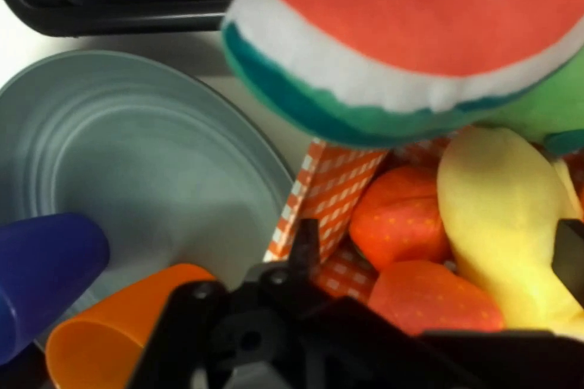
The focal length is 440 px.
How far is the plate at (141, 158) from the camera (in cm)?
26.0
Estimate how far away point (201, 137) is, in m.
0.263
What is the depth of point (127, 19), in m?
0.231
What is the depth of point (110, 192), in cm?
29.7
